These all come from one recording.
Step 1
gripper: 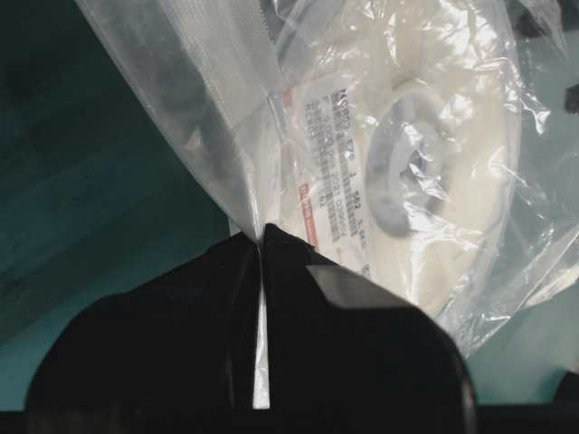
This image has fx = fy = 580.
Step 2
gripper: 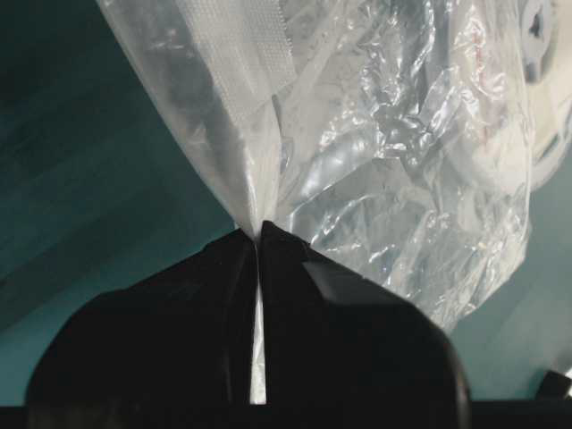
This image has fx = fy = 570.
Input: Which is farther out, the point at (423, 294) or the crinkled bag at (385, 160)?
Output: The point at (423, 294).
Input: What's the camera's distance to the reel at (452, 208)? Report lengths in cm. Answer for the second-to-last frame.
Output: ~24.2 cm.
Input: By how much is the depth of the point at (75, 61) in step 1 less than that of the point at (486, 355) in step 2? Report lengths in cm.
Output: 20.8 cm.
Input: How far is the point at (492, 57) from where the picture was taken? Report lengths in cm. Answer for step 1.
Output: ~24.1 cm.
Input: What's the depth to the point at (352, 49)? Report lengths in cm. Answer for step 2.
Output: ~19.4 cm.
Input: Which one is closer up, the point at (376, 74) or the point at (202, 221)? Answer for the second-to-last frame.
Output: The point at (202, 221).
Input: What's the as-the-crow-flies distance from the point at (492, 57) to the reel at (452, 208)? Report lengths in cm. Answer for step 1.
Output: ~6.5 cm.
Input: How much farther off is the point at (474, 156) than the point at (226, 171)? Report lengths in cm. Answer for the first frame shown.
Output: ~8.4 cm.
